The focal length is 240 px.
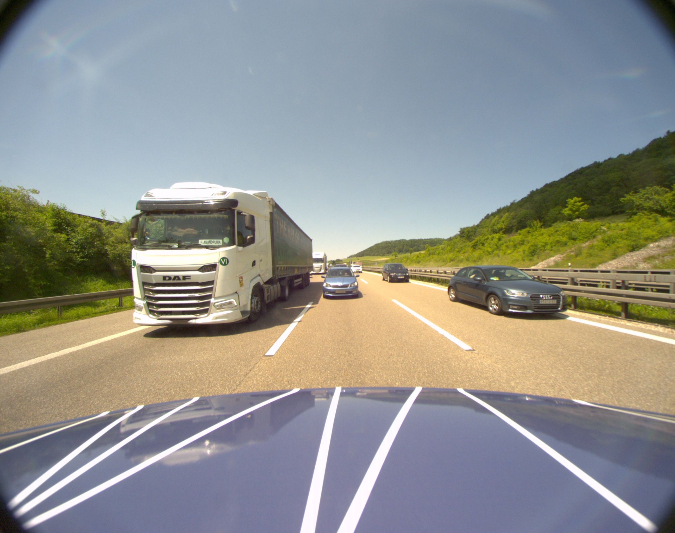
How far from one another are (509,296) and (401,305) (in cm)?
366

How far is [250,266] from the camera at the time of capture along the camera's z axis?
632 cm

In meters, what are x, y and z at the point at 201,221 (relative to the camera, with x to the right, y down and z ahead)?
(-3.10, -1.07, 5.34)

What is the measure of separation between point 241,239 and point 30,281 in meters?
11.0

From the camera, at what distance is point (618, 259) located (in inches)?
1069

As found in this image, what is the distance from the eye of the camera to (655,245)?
86.7 feet

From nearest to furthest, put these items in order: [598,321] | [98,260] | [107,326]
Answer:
[598,321], [107,326], [98,260]

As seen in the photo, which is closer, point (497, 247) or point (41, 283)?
point (41, 283)

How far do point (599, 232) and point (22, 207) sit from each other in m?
53.6

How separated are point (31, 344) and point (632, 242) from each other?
153 feet

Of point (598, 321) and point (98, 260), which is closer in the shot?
point (598, 321)

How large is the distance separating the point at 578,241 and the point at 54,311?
180 ft

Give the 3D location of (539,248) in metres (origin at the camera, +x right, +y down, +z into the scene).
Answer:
(33.83, -3.45, 39.88)

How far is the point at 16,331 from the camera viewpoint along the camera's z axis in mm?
6251

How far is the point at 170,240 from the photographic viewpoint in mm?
6621

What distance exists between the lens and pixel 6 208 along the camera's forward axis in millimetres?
8457

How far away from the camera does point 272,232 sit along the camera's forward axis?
8554mm

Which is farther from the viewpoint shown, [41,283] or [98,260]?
[98,260]

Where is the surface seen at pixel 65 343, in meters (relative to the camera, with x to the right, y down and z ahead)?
(-6.38, 1.74, 5.52)

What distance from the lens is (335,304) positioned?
10287 mm

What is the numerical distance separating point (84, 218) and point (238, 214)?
18.6 meters

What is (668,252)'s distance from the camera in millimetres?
23678

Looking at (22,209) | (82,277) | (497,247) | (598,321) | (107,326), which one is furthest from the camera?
(497,247)
